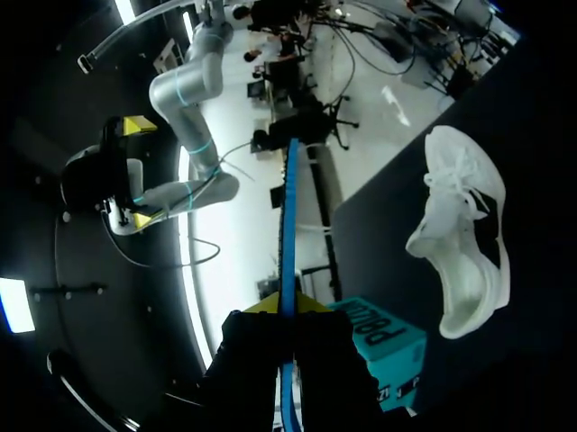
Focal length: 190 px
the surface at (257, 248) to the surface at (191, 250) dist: 4.1 ft
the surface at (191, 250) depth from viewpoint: 10.2 ft
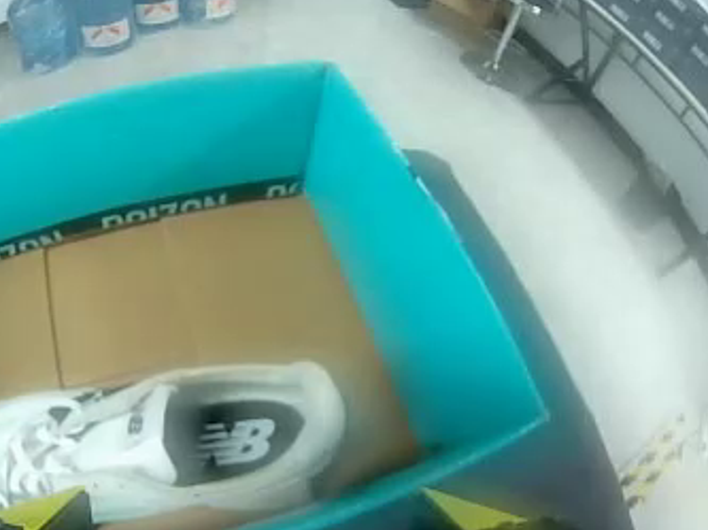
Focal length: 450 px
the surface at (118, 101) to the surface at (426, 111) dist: 6.0 ft
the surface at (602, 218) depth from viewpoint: 6.3 ft
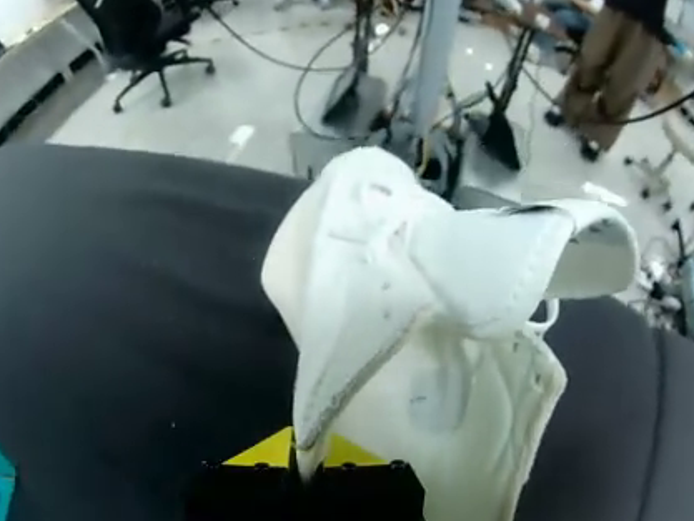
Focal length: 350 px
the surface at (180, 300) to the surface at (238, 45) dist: 8.1 ft
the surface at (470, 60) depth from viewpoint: 6.8 ft
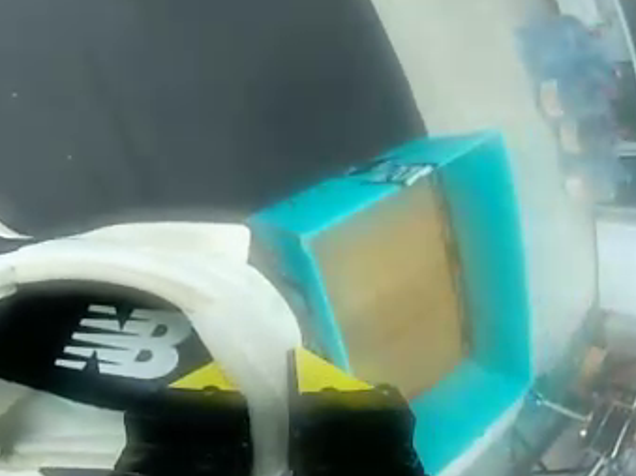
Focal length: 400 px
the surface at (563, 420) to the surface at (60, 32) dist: 12.4 ft
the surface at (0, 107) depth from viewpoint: 1.0 ft
